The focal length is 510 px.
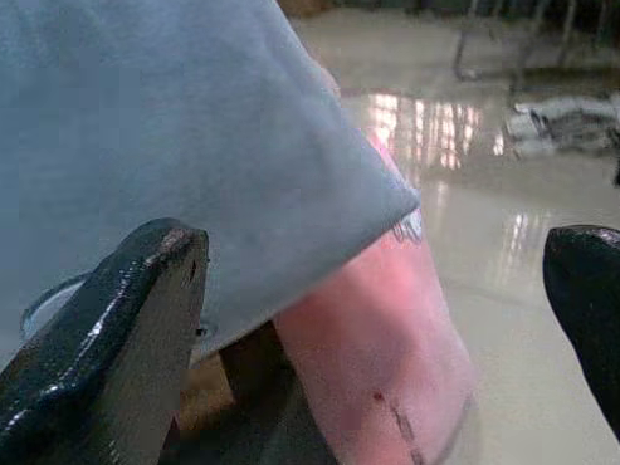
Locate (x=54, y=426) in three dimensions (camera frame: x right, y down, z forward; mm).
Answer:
(-27, 21, 58)

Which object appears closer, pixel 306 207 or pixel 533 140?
pixel 306 207

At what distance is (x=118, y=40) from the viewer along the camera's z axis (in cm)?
23.0

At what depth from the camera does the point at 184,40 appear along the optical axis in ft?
0.782

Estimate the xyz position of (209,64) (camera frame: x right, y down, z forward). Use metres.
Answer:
(-0.048, -0.081, 0.245)

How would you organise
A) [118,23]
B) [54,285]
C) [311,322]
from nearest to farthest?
[118,23] → [54,285] → [311,322]

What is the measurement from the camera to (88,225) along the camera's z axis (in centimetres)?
25.7

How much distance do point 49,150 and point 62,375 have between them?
0.207 m

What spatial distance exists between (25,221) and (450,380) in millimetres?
487

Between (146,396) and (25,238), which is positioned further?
(25,238)

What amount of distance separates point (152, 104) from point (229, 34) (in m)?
0.050

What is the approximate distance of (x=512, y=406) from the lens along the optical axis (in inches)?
27.45

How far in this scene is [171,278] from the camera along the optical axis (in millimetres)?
83

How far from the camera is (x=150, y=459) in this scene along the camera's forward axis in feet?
0.257

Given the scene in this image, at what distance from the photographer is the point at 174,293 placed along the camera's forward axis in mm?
85

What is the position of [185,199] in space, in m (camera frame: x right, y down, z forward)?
(-0.063, -0.017, 0.264)

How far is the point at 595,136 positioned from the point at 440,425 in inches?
40.52

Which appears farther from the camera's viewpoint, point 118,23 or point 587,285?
point 118,23

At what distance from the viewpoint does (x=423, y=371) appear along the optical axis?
1.813ft

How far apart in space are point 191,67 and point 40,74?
0.210ft

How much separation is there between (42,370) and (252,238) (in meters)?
0.226

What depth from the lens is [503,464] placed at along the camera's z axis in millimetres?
637

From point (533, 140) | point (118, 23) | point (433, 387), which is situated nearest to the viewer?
point (118, 23)
